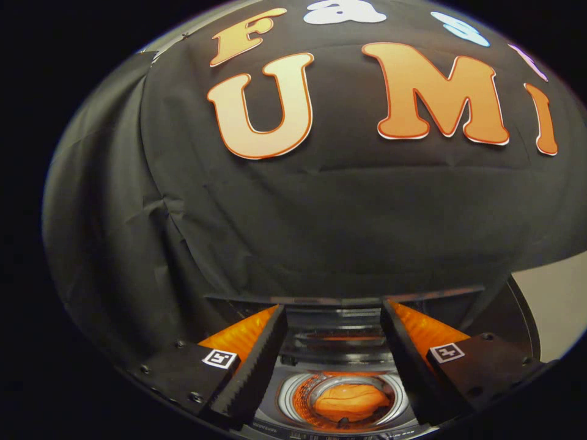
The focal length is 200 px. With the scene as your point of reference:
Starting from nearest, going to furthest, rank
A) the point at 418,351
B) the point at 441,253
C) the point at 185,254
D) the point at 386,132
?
the point at 418,351, the point at 386,132, the point at 441,253, the point at 185,254

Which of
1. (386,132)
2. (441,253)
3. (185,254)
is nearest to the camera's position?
(386,132)

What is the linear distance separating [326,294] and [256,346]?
657mm

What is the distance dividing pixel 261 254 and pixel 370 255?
0.367 m

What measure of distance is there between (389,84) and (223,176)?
519 millimetres

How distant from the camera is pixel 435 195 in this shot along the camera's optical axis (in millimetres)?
391

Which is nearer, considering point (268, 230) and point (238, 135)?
point (238, 135)

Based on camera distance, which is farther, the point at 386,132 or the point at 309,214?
the point at 309,214

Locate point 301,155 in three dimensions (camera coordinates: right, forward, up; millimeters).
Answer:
(15, 446, 175)

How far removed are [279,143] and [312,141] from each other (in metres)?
0.082

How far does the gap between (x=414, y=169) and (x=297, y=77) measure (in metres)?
0.376

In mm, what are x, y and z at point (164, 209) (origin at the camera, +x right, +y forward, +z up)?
(-488, 610, 46)

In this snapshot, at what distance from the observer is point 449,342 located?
0.057 metres

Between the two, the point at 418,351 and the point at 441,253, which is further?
the point at 441,253

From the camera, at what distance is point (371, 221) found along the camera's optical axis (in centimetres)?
48.2

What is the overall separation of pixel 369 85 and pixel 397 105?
0.265 ft

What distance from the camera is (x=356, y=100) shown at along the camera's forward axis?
1.097 ft

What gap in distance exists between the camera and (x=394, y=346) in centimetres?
8.4

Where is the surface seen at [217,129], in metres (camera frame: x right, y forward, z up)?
(-0.227, 0.469, 0.287)

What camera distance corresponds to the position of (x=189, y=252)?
71.5 cm

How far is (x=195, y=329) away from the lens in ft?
2.165

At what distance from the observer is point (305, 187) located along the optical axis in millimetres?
490

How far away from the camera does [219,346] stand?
8.1cm
